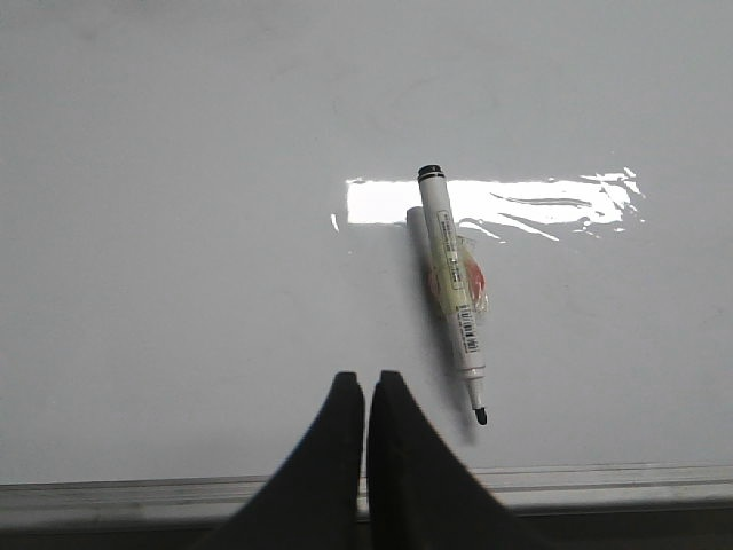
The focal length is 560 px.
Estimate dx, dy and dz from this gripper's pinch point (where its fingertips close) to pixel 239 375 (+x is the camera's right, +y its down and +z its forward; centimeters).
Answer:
(-6.4, 2.9, 17.1)

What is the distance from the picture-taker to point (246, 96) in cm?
35.3

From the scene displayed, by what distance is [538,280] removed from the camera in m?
0.322

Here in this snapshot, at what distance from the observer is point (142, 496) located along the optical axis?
0.260 metres

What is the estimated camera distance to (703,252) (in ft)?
1.110

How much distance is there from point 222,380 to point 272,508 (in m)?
0.228

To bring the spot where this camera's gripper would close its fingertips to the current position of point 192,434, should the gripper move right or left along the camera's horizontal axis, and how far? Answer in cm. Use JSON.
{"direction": "left", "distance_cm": 8.4}

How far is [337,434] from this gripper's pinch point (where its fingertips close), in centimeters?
3.0

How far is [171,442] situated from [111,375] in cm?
4.5

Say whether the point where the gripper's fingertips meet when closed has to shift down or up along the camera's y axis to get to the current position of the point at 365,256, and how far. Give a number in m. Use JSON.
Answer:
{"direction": "up", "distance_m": 0.031}

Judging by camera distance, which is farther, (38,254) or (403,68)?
(403,68)

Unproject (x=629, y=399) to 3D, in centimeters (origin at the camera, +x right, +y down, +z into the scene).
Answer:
(13.8, 7.8, 30.1)

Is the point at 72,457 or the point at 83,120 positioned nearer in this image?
the point at 72,457

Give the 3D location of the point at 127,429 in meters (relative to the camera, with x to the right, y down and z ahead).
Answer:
(-0.115, 0.085, 0.273)

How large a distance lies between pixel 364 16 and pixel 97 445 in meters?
0.305

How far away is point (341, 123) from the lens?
1.154ft

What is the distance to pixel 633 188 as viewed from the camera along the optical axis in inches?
13.81

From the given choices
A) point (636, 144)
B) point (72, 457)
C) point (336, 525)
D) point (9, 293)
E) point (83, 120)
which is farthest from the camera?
point (636, 144)

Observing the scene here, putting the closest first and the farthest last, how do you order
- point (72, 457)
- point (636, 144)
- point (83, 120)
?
point (72, 457), point (83, 120), point (636, 144)

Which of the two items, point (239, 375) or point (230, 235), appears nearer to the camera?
point (239, 375)

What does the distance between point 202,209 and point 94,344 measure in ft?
0.295

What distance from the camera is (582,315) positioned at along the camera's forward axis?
1.038ft

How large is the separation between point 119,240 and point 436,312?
0.177 metres

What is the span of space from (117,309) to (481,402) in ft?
0.628

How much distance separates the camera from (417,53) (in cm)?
37.8

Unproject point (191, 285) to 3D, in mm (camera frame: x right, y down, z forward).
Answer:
(-94, 18, 303)

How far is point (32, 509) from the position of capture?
0.831ft
